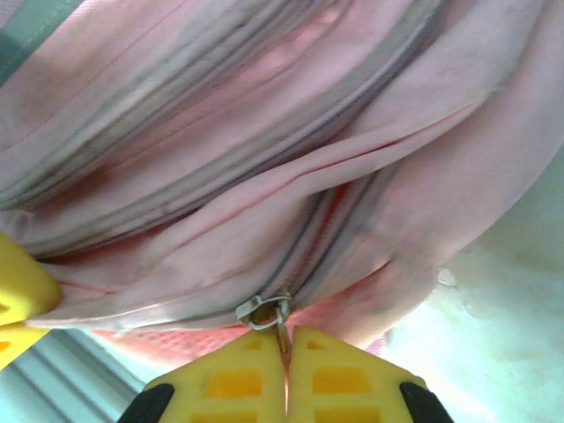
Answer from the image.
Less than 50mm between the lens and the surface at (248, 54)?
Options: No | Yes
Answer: No
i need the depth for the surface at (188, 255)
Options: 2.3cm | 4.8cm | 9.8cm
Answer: 9.8cm
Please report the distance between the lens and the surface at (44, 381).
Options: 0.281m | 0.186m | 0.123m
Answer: 0.281m
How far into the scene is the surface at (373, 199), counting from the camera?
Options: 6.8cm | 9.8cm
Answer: 9.8cm
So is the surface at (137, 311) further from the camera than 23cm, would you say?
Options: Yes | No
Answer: No
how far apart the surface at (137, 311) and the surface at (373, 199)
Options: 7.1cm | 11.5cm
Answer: 7.1cm
